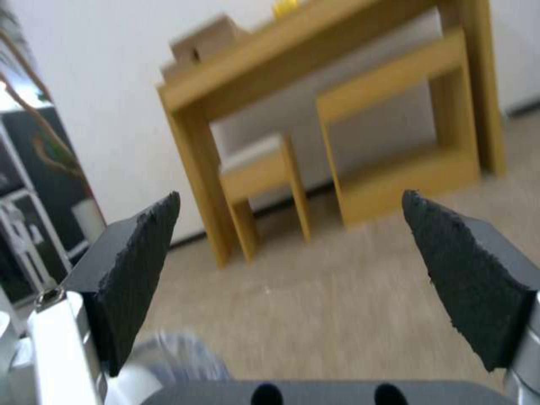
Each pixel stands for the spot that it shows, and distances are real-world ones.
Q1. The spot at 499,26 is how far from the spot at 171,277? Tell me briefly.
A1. Best guess: 2.05 meters.

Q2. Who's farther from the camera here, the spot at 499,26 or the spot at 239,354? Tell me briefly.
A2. The spot at 499,26 is deeper.

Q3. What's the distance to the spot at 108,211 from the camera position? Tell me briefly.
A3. The spot at 108,211 sits about 2.09 meters away.

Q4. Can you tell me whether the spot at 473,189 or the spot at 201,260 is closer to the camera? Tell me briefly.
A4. It looks like the spot at 473,189 is nearer.

